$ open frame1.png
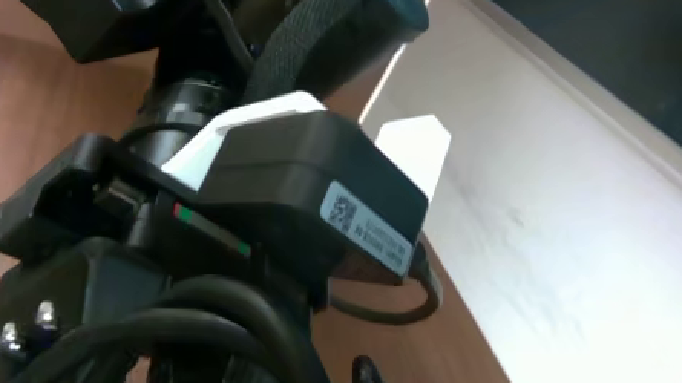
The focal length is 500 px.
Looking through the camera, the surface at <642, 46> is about 1162 mm away.
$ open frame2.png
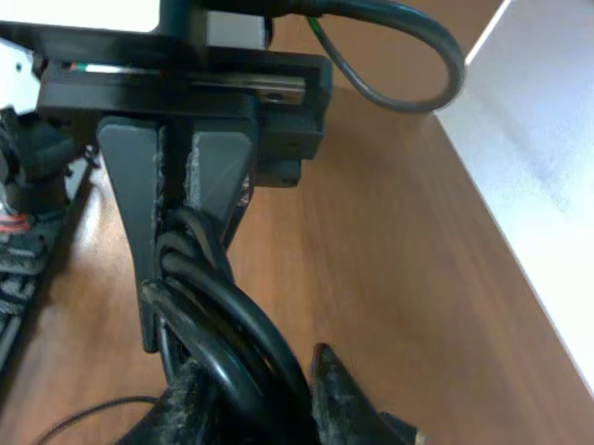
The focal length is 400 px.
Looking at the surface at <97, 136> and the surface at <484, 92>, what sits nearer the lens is the surface at <97, 136>.
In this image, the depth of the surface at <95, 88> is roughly 125 mm.
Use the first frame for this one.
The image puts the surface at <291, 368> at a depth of 79 mm.
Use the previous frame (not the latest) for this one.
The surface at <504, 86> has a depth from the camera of 846 mm.
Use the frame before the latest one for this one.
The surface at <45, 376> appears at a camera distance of 105 mm.
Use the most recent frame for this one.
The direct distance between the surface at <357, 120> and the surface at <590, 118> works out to 426 mm.
